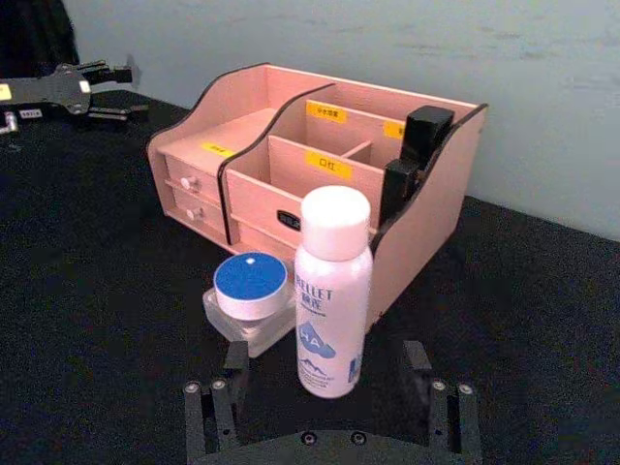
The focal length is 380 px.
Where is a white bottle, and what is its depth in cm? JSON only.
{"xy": [332, 259], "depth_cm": 19.3}
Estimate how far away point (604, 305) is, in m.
0.33
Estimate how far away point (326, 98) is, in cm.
42.0
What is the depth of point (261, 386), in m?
0.27
